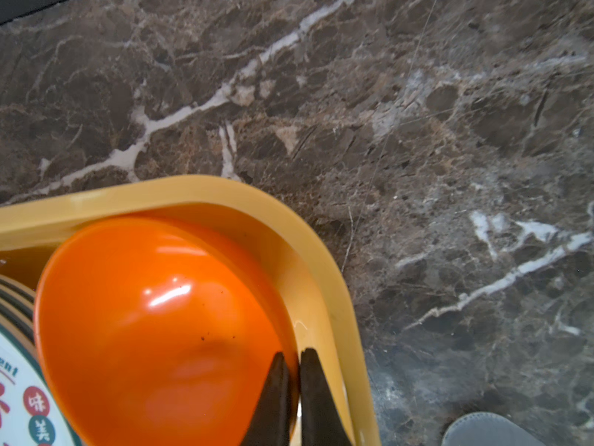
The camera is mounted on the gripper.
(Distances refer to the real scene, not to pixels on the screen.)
**Judging from the image, how far is point (300, 251) from point (532, 374)? Round it.**
~7 in

**Point (116, 198) or point (563, 312): which one is farther away from the camera?**
point (563, 312)

**How far off is point (266, 75) from whoever took this picture? Round it.**
~6 in

**Can you tell me which is farther away, point (366, 176) or point (300, 251)?**
point (366, 176)

**What's the as-the-crow-flies distance from point (116, 198) to point (366, 176)? Round it.**
~5 in

**Where along the depth axis is point (532, 374), counting from the camera? Round it.**
~6 in

**From the camera, how far is point (563, 283)? Round it.**
~5 in

**Now find how far point (266, 75) is from point (563, 312). Round it.**
~8 in

